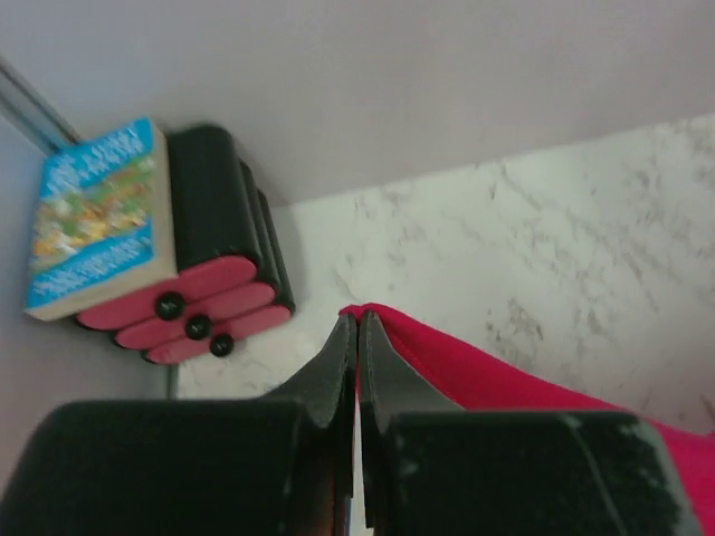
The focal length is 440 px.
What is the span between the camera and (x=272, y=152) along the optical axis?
0.567 meters

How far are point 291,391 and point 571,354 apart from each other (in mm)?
482

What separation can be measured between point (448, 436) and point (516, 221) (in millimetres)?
593

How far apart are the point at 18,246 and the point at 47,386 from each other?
138mm

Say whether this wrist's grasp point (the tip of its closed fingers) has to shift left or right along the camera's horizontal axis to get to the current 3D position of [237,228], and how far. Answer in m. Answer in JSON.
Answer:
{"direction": "left", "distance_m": 0.124}

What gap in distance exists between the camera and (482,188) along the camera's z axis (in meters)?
0.622

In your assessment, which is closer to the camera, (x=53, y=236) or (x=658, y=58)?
(x=53, y=236)

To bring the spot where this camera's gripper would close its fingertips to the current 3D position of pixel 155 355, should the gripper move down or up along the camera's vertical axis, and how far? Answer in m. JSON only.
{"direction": "down", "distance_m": 0.085}

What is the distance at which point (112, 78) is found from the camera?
1.469 feet

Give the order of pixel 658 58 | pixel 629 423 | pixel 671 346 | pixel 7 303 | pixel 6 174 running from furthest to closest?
pixel 658 58, pixel 671 346, pixel 6 174, pixel 7 303, pixel 629 423

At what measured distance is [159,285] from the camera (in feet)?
1.343

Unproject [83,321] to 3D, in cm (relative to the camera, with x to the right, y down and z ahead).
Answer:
(-27.2, 5.0, 42.1)

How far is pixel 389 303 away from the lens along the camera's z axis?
559 mm

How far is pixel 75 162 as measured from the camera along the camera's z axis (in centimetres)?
46.8

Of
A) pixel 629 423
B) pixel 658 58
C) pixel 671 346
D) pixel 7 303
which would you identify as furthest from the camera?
pixel 658 58

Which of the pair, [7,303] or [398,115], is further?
[398,115]

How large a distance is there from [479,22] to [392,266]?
29.7 cm

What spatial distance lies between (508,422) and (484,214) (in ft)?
1.945

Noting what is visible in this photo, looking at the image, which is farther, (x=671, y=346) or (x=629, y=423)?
(x=671, y=346)

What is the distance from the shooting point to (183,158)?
482 mm

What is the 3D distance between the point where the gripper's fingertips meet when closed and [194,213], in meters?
0.344

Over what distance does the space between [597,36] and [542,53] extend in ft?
0.199

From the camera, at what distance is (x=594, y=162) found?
2.005ft

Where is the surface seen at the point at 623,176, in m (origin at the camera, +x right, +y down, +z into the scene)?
(0.355, -0.127, 0.592)

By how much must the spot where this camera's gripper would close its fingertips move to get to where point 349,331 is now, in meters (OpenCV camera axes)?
(-0.003, -0.001, -0.025)

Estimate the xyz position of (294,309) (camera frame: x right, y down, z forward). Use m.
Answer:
(-0.087, 0.050, 0.549)

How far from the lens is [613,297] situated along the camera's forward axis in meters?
0.515
